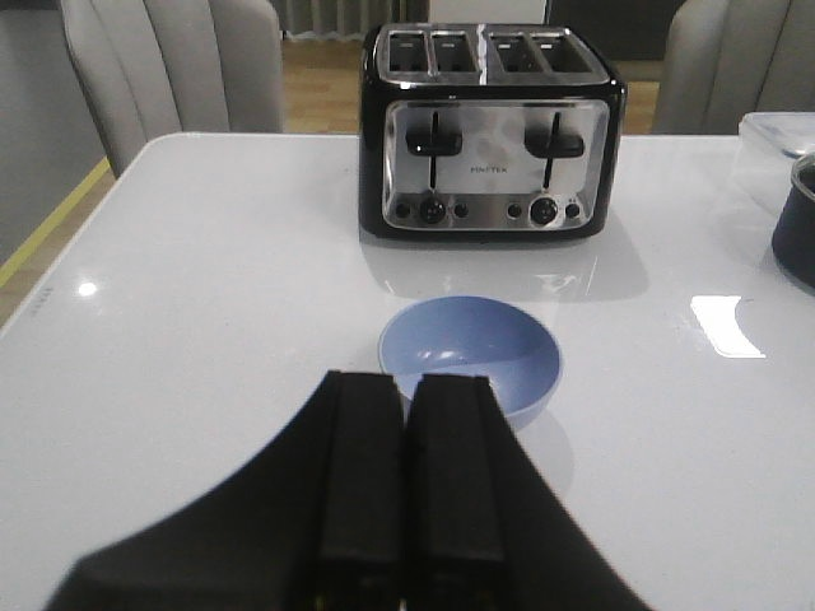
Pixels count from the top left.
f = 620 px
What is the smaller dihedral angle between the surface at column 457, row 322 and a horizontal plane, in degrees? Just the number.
67
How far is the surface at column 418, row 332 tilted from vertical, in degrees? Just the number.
22
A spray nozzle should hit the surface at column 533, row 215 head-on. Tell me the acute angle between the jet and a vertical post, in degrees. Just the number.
75
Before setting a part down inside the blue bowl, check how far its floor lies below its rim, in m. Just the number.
0.05
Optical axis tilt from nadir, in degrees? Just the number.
51
